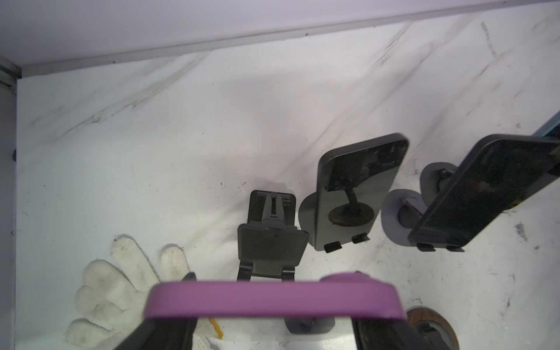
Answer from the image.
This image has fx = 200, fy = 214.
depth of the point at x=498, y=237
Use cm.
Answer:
31.3 cm.
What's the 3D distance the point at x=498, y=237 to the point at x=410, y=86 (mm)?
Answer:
269 mm.
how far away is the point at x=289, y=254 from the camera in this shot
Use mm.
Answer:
206 mm.
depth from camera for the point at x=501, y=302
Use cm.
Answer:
29.7 cm.
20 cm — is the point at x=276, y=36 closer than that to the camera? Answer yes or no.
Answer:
No.
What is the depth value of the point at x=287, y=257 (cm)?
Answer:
21.1 cm.
